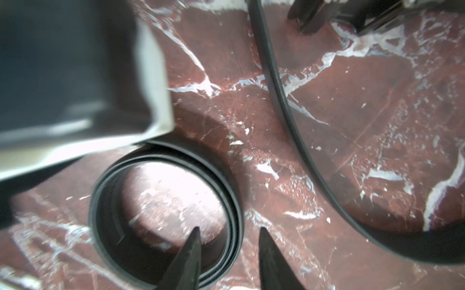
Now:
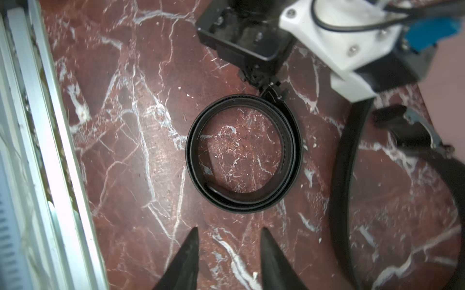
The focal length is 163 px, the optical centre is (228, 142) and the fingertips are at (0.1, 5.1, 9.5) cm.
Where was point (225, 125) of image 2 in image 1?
[140, 194]
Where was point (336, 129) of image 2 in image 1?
[258, 87]
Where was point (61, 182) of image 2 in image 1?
out of view
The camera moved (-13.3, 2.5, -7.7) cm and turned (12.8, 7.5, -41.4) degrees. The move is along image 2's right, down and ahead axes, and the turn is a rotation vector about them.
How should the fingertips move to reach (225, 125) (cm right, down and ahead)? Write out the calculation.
Same point in image 1: (140, 194)
Lens distortion: small
Corrected for the turn = (140, 194) rotated by (-12.8, -7.5, 41.4) degrees = (77, 147)
Disparity in x = 77 − 225 = -148 px
Pixels from centre = 77 − 228 = -151 px
Depth = (focal length × move right − pixels from centre × move ahead) / disparity = (163 × (-13.3) − (-151) × (-7.7)) / (-148) = (-2167.9 − 1162.7) / (-148) = -3330.6 / (-148) = 22.5 cm
Right of the camera = (x − centre x) × depth / focal length = (225 − 228) × 22.5 / 163 = -0.4 cm
Down from the camera = (y − centre y) × depth / focal length = (125 − 142) × 22.5 / 163 = -2.3 cm
From the fingertips = (right, down, depth) − fingertips = (-0.4, -2.3, 22.5) − (0.1, 5.1, 9.5) = (-0.5, -7.4, 13.0) cm
Would closing now pinch that exact spot? no
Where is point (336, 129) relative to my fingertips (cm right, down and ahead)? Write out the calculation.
Same point in image 1: (258, 87)
Lens distortion: small
Corrected for the turn = (258, 87) rotated by (-12.8, -7.5, 41.4) degrees = (252, 147)
Disparity in x = 252 − 336 = -84 px
Pixels from centre = 252 − 228 = 24 px
Depth = (focal length × move right − pixels from centre × move ahead) / disparity = (163 × (-13.3) − 24 × (-7.7)) / (-84) = (-2167.9 − (-184.8)) / (-84) = -1983.1 / (-84) = 23.6 cm
Right of the camera = (x − centre x) × depth / focal length = (336 − 228) × 23.6 / 163 = 15.6 cm
Down from the camera = (y − centre y) × depth / focal length = (129 − 142) × 23.6 / 163 = -1.9 cm
From the fingertips = (right, down, depth) − fingertips = (15.6, -1.9, 23.6) − (0.1, 5.1, 9.5) = (15.5, -7.0, 14.1) cm
Would closing now pinch that exact spot? no
